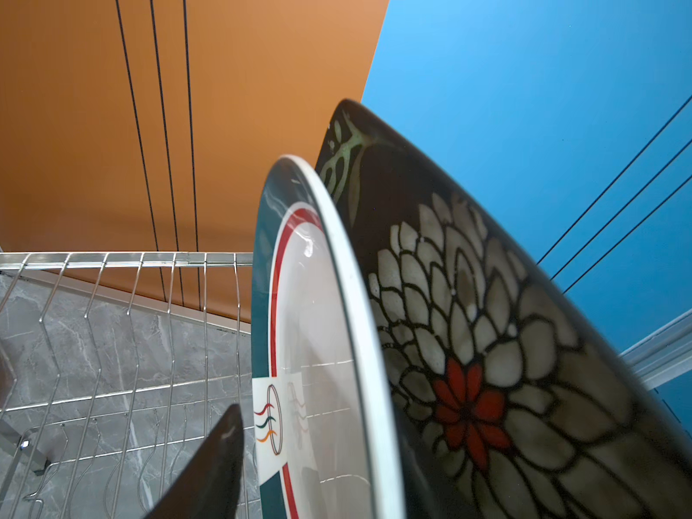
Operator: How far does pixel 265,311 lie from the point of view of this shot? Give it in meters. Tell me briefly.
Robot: Maybe 0.208 m.
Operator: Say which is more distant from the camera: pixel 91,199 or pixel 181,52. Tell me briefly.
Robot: Looks like pixel 91,199.
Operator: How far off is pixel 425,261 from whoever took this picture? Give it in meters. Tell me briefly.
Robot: 0.107 m from the camera.
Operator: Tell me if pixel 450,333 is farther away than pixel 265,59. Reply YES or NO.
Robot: NO
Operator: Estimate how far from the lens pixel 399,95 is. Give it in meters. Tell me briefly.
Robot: 0.332 m or so.
